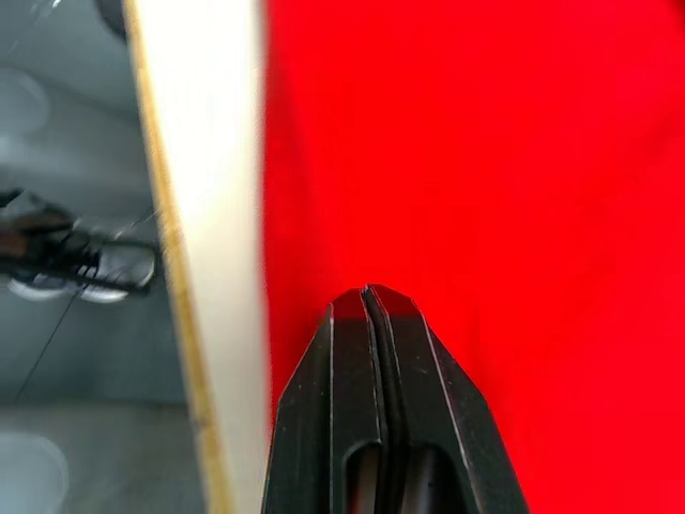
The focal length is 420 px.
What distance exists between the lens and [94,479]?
209mm

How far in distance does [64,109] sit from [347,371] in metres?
0.318

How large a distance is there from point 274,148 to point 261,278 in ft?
0.134

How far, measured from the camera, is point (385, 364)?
0.066 m

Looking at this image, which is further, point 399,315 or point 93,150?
point 93,150

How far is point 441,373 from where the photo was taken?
0.065 m

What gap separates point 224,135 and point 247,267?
0.043 m

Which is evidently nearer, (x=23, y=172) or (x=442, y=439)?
(x=442, y=439)

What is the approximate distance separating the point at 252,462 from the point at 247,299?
1.53 inches

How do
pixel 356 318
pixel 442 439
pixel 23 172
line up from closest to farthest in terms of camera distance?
pixel 442 439, pixel 356 318, pixel 23 172

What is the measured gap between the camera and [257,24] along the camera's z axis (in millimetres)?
140

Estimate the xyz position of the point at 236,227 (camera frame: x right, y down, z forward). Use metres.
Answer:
(-0.029, -0.008, 0.114)

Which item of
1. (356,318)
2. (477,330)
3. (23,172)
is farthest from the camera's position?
(23,172)

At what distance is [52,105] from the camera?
0.277m

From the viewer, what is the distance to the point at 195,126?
124 millimetres

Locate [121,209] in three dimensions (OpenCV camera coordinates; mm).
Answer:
(-185, -39, 348)

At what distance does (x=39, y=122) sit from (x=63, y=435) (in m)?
0.193

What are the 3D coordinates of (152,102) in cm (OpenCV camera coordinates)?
(-5.7, -4.6, 12.6)

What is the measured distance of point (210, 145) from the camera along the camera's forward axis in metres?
0.123

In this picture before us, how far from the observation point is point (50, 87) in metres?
0.280

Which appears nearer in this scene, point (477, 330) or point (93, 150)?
point (477, 330)

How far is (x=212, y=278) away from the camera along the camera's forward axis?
0.358 feet

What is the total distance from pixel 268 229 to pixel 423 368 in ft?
0.210
